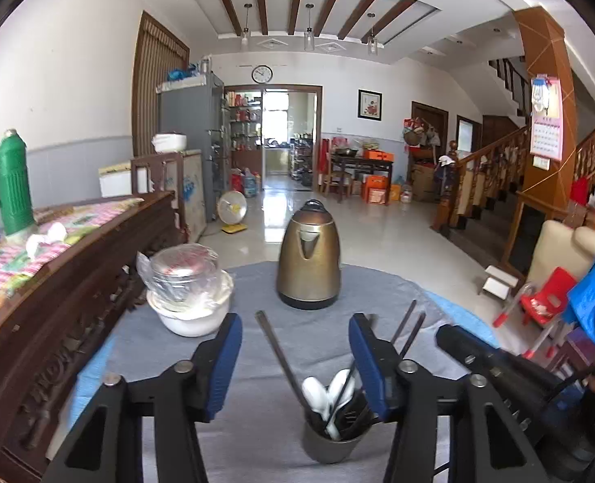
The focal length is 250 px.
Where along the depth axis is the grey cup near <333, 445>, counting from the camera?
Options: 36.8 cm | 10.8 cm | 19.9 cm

19.9 cm

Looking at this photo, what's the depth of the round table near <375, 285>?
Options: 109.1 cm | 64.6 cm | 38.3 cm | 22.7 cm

64.6 cm

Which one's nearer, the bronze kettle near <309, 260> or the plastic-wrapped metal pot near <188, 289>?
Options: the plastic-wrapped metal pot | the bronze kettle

the plastic-wrapped metal pot

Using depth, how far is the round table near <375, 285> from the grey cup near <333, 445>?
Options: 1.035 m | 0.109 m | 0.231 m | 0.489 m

0.489 m

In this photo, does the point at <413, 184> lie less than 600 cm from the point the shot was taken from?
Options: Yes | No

Yes

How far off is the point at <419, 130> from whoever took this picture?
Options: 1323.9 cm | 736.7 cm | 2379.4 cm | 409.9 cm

409.9 cm

